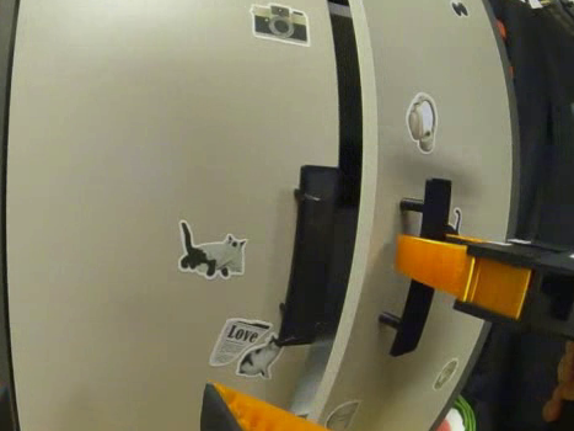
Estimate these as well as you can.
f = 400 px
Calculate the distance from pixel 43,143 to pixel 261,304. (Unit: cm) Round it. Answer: ~21 cm
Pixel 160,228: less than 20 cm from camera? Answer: no
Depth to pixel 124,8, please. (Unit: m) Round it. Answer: About 0.23 m from the camera.
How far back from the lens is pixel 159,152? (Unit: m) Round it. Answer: Approximately 0.25 m.
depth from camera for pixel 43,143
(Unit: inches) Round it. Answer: Pixel 43,143 sits about 9 in away.
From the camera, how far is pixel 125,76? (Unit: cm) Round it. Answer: That's 24 cm.
